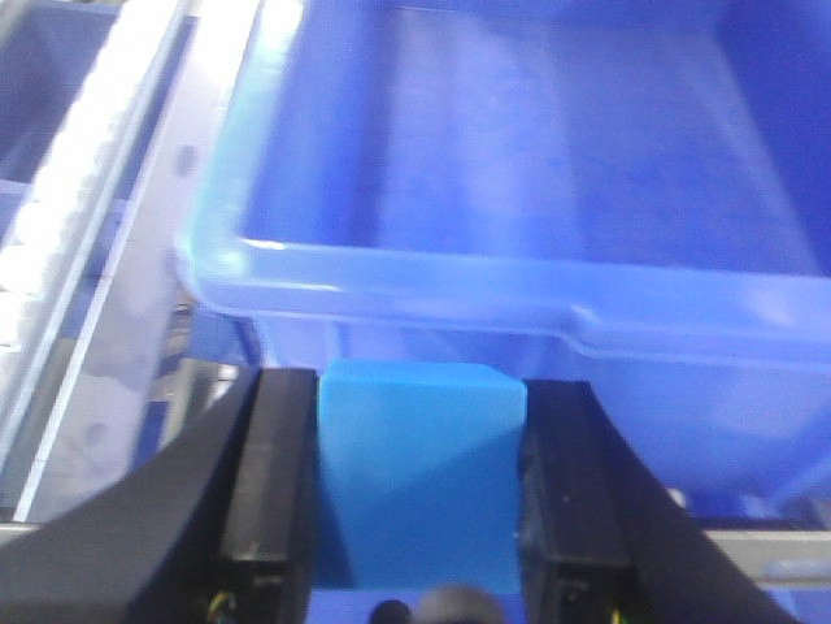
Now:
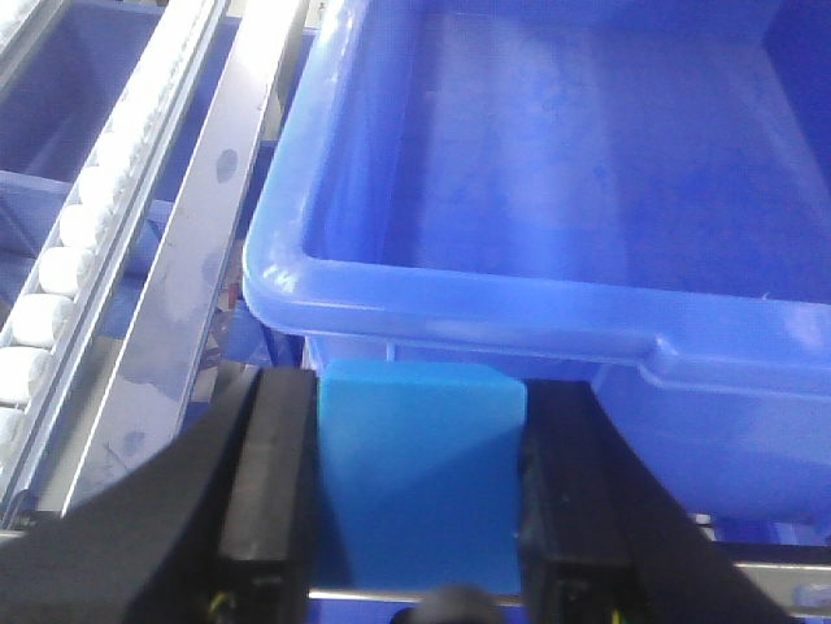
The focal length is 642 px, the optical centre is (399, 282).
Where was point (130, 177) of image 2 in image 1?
[94, 176]
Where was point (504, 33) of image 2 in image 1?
[463, 28]
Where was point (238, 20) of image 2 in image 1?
[197, 19]
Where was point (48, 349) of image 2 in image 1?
[11, 346]
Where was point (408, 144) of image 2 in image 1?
[369, 138]
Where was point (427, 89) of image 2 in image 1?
[388, 83]
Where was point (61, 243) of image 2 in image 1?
[19, 241]
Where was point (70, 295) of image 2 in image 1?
[36, 294]
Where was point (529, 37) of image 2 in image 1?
[488, 31]
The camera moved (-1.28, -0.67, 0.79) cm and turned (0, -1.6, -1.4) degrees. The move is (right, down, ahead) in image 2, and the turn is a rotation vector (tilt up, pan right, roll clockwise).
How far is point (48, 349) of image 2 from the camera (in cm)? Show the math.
Match in image 1: (11, 346)
Lens distortion: small
Corrected for the turn = (11, 346) rotated by (0, 1.6, 1.4) degrees = (34, 336)
Parallax in x = 34 - 48 = -14 px
Pixels from centre = 34 - 399 = -365 px
Depth = (focal length × move right - pixels from centre × move ahead) / parallax = (642 × (-1.28) - (-365) × 0.79) / (-14) = (-821.76 - (-288.35)) / (-14) = -533.41 / (-14) = 38.1 cm
